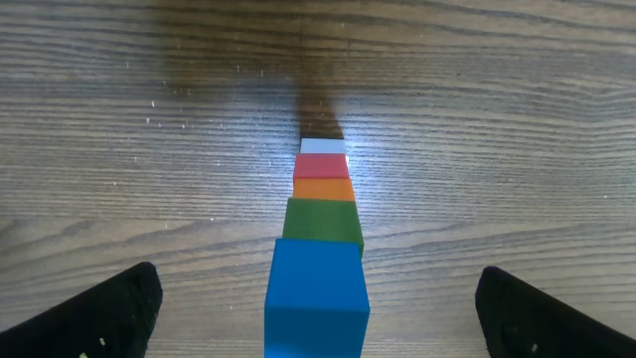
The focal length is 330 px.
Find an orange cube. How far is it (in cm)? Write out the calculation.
Position in the image: (328, 189)
Edges: (294, 189), (353, 189)
Size in pixels = 353 − 294 = 59 px
True size ≈ 2.5 cm
Distance from the camera = focal length × true size ÷ size in pixels = 330 × 2.5 ÷ 59 = 14.0 cm
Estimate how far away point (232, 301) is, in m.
0.252
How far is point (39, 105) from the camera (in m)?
0.183
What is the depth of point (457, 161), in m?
0.201
